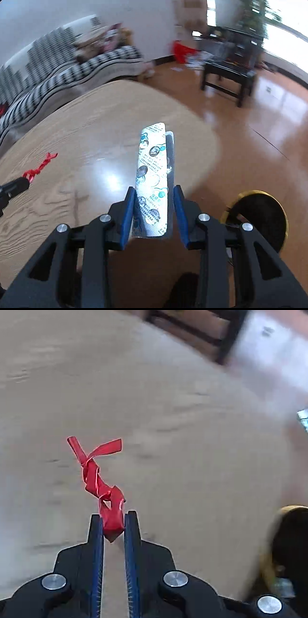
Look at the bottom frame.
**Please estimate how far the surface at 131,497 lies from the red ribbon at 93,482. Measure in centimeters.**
10.9 cm

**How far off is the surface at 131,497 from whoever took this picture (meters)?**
0.248 m

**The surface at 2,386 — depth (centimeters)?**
28.1 cm

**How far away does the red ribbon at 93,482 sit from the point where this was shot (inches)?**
5.6 in

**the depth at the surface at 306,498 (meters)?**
0.966 m

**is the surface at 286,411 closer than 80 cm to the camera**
no

